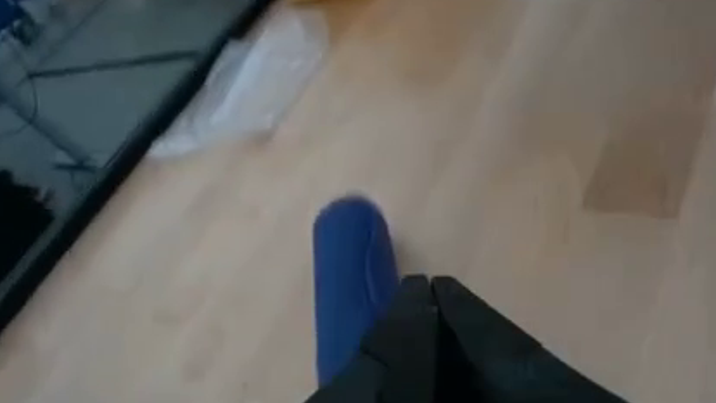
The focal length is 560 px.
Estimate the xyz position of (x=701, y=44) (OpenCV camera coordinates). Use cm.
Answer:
(18.6, -8.5, 29.5)

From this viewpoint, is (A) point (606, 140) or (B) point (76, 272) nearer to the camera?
(A) point (606, 140)

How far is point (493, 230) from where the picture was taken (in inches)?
11.40

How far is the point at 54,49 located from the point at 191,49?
204.7 centimetres

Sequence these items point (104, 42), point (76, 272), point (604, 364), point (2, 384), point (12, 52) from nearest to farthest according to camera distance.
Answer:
point (604, 364)
point (2, 384)
point (76, 272)
point (104, 42)
point (12, 52)

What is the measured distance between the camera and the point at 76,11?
447.8cm

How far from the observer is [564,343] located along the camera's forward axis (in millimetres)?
234

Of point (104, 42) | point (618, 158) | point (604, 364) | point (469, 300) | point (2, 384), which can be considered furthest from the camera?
point (104, 42)

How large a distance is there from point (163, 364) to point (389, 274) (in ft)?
0.56

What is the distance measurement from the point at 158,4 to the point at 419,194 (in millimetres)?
3947

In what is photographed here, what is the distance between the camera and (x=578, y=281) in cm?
24.8

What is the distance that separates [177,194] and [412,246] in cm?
24.9

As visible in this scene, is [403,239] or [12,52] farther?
[12,52]

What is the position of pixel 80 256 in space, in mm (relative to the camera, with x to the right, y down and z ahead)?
(-241, 48, 494)

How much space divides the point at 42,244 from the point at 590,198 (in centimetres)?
46.0

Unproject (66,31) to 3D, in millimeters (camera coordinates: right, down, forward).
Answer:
(-2282, -1330, 4465)

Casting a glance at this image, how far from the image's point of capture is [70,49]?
4.14 m

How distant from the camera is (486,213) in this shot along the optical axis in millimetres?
298

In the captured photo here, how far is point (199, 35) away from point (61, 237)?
2.75m

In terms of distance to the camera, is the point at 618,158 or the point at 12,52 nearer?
the point at 618,158

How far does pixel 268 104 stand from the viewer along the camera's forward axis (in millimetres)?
496

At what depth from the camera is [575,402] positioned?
59 mm

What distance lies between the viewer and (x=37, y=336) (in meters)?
0.45
